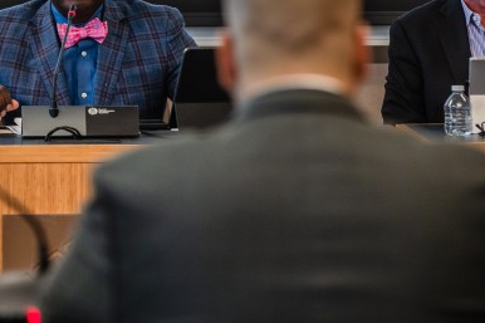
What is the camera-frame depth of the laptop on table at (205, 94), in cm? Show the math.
Edge pixels: (201, 47), (201, 129)
Physical size across the line of sight ≈ 21.9 cm
Size in pixels = 129 − 47 = 82 px
Focal length ≈ 2430 px
Distance = focal length × physical size ÷ size in pixels = 2430 × 21.9 ÷ 82 = 649.0 cm
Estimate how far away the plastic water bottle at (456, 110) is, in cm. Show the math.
Edge pixels: (457, 85), (457, 136)
Physical size across the line of sight ≈ 13.7 cm
Size in pixels = 136 − 85 = 51 px
Distance = focal length × physical size ÷ size in pixels = 2430 × 13.7 ÷ 51 = 652.8 cm
